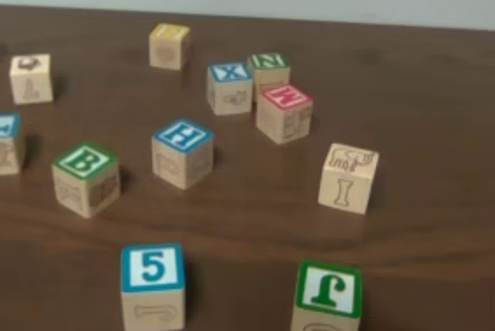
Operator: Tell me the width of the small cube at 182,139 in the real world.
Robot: 3.9 cm
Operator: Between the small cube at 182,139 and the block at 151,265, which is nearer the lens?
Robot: The block
